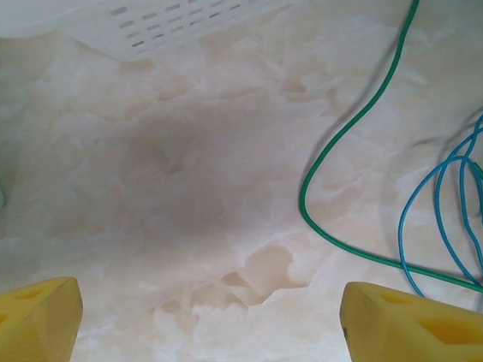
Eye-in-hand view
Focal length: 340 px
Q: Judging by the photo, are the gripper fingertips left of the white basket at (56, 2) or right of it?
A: right
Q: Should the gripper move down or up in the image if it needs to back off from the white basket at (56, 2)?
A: down
